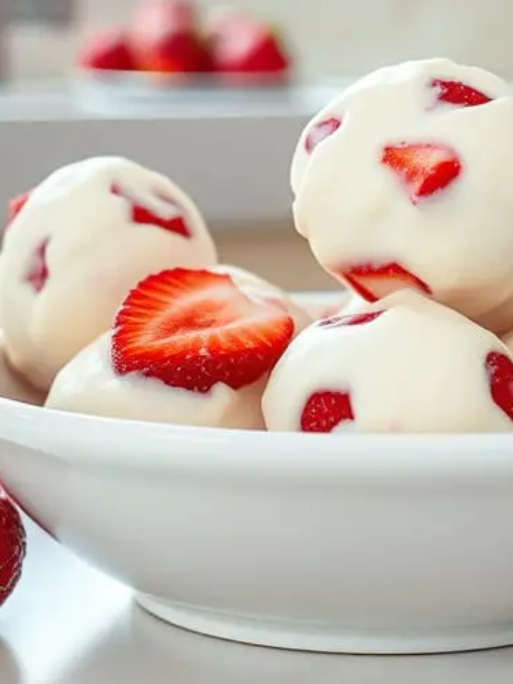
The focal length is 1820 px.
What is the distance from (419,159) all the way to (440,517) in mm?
104

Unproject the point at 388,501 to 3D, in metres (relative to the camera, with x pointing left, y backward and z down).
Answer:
(-0.03, -0.47, 0.04)

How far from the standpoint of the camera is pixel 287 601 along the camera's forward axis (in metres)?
0.50

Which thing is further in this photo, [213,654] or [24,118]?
[24,118]

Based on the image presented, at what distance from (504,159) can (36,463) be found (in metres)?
0.16

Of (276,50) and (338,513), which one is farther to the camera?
(276,50)

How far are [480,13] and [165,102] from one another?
2.61ft

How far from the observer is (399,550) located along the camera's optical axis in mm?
475

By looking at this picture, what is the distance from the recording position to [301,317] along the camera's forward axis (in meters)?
0.58

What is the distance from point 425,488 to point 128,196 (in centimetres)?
19

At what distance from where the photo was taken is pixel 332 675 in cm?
50

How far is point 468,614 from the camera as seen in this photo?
0.50 metres

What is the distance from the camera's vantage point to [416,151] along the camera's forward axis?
0.51 meters

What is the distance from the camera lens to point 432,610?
495mm

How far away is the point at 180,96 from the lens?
6.62 ft

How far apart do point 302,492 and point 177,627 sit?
9cm

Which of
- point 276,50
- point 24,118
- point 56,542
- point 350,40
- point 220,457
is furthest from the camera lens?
point 350,40

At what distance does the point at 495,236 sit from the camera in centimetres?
50

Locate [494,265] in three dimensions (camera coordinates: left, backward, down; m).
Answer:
(-0.07, -0.51, -0.02)

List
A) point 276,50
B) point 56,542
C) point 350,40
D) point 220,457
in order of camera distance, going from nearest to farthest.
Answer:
1. point 220,457
2. point 56,542
3. point 276,50
4. point 350,40

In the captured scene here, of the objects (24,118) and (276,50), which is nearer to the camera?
(24,118)

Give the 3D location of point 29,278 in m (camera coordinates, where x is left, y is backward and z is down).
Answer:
(0.07, -0.60, -0.02)

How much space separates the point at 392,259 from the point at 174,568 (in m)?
0.10
